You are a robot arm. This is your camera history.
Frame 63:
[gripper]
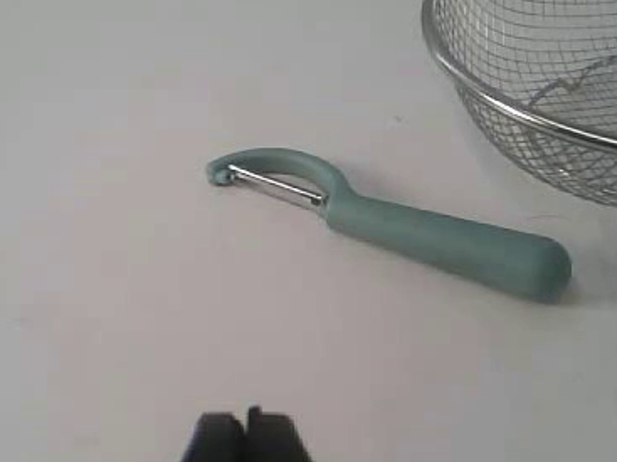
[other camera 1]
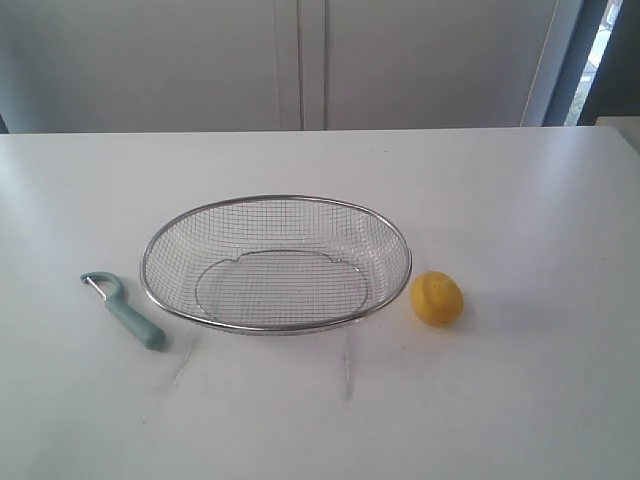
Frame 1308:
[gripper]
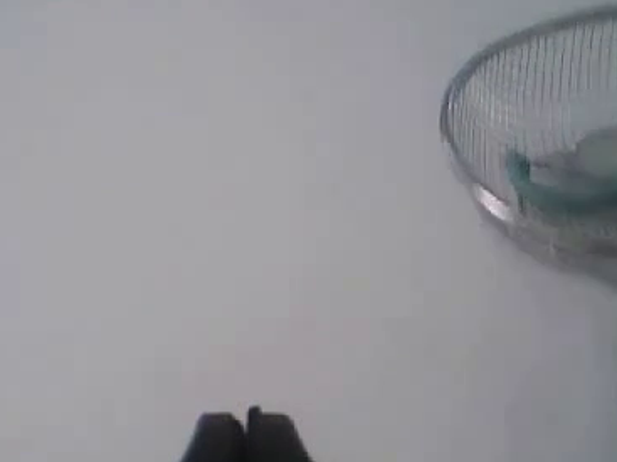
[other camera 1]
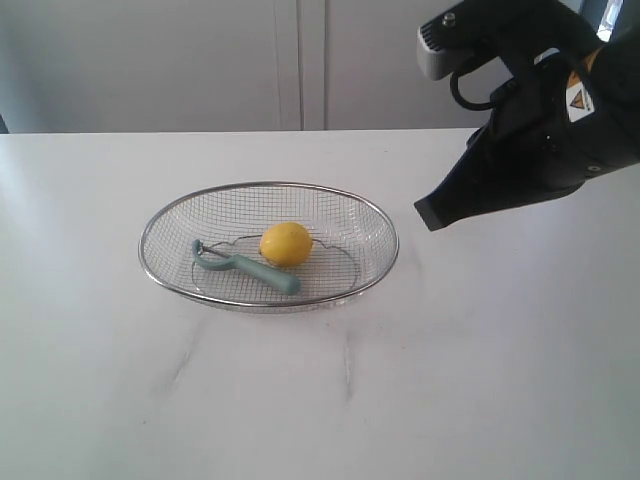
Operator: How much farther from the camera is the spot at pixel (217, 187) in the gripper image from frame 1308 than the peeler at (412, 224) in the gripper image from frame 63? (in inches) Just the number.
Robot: 9.0
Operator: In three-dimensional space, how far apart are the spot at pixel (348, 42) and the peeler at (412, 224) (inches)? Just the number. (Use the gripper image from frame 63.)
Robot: 7.4
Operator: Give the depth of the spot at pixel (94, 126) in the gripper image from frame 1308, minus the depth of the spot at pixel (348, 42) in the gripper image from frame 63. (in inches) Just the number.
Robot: 5.3
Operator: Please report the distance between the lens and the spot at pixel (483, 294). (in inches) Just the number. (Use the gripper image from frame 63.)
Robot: 12.7
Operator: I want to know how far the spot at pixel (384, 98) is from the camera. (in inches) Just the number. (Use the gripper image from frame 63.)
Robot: 17.1
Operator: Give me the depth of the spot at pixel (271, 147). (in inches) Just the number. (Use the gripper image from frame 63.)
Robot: 15.9
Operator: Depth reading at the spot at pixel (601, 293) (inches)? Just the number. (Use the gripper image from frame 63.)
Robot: 12.7
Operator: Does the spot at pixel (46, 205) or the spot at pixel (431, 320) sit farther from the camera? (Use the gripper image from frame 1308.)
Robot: spot at pixel (46, 205)
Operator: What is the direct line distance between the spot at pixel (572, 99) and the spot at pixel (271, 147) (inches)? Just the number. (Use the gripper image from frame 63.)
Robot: 5.7
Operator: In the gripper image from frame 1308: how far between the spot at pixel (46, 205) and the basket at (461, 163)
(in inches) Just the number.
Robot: 10.8
